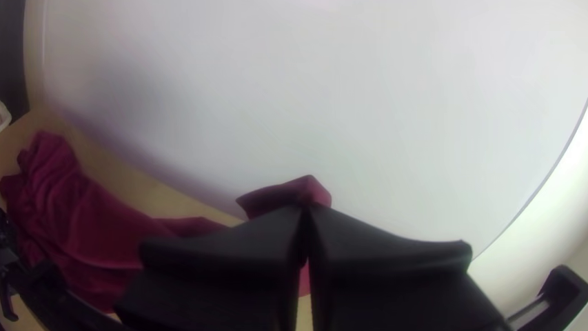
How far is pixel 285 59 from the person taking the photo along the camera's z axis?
36.7 centimetres

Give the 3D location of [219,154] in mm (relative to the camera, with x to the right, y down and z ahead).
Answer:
(-164, -23, 504)

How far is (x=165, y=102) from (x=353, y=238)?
0.53m

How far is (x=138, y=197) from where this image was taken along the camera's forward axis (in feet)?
1.25

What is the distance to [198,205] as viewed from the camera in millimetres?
425

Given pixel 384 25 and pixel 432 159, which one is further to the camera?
pixel 432 159

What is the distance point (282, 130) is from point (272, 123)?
0.079ft

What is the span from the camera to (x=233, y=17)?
33.7cm

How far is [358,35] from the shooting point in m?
0.32

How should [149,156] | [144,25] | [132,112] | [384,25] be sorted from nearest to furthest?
1. [384,25]
2. [144,25]
3. [132,112]
4. [149,156]

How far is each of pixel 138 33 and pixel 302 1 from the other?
0.37 m

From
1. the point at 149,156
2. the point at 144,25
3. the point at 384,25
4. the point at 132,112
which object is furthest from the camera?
the point at 149,156

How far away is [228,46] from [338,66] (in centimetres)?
19.5

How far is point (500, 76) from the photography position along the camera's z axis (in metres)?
0.29

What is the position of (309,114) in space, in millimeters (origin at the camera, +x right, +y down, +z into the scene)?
(28, -90, 415)

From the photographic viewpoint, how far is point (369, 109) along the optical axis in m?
0.39

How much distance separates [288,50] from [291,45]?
1.0cm

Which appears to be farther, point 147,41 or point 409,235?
point 409,235

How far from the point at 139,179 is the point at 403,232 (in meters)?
0.62

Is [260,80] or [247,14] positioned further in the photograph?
[260,80]

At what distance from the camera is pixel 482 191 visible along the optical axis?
16.94 inches

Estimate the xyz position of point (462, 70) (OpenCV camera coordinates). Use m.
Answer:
(0.288, -0.157, 0.306)

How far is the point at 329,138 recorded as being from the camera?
0.43 meters
